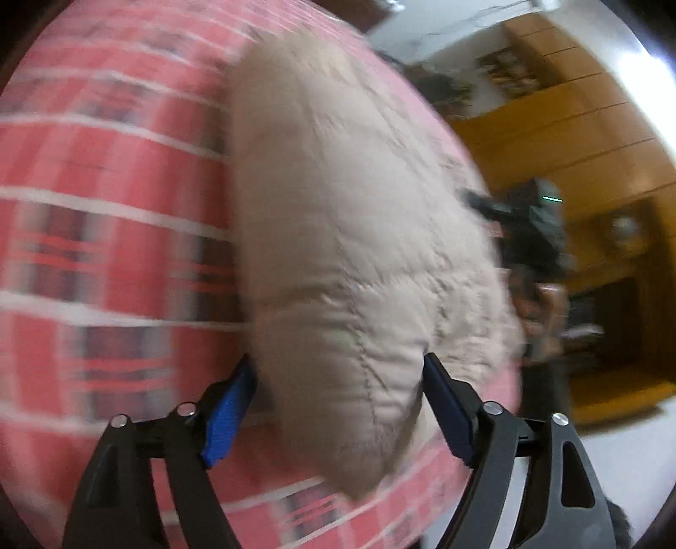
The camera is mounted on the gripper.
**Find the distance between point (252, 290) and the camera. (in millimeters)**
102 mm.

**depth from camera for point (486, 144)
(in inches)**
60.0 in.

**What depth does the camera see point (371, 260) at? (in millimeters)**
98 mm.

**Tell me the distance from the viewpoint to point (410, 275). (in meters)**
0.112 m.

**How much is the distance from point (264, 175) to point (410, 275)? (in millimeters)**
75 mm.

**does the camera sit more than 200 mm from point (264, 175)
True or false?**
False.

